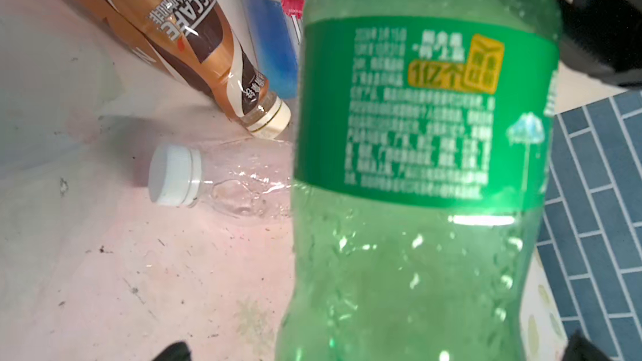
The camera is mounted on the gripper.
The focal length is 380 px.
Is the white cap seen at (173, 175) positioned less than 8 inches from the arm's fingertips?
yes
How far sideways must you move the gripper to be aligned with the green bottle seen at (422, 114)?
0.4 inches to the right
What's the range from the camera to the green bottle seen at (422, 114)?
2.9 inches
The green bottle seen at (422, 114) - up or down from the tool axis in the wrist image?
up
